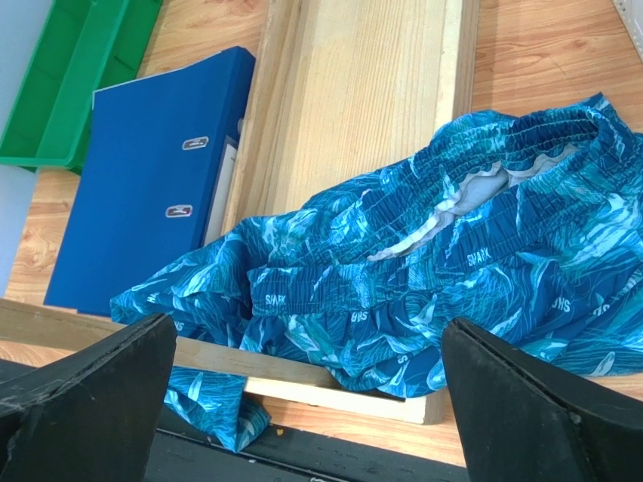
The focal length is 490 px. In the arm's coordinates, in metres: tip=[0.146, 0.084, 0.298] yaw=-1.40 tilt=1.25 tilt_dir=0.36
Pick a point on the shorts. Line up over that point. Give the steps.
Shorts: pixel (464, 271)
Where the gripper would land: (488, 389)
Error right in the picture: about 0.005 m (measured in the arm's xy plane; from this camera angle, the point appears left of the landing spot)
Error up in the picture: about 0.079 m
Picture right, in the arm's axes = (cos(yaw), sin(yaw)) = (cos(-1.40), sin(-1.40)) = (0.170, -0.985)
Picture up, in the arm's axes = (-sin(yaw), cos(yaw)) = (0.985, 0.170)
Move = error right * picture right + error up * picture up = 0.005 * (0.170, -0.985) + 0.079 * (0.985, 0.170) = (0.079, 0.009) m
Goal = tip + move = (0.146, 0.084) + (0.079, 0.009) = (0.225, 0.093) m
Distance to move = sqrt(0.079^2 + 0.009^2) = 0.080 m
Lined up before moving (within 0.02 m)? 0.080 >= 0.02, so no
